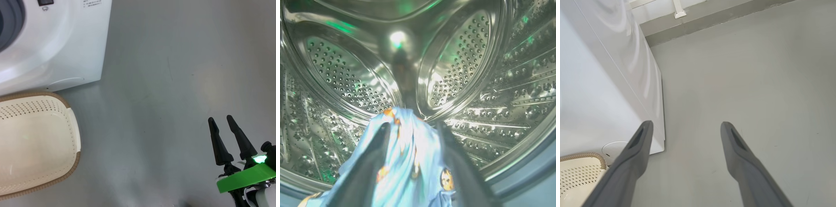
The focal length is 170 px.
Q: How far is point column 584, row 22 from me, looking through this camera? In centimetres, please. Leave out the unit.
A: 24.9
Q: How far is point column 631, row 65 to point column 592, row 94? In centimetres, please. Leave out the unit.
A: 13.8
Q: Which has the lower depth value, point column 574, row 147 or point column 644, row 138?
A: point column 644, row 138
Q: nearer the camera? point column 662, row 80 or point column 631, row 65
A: point column 631, row 65
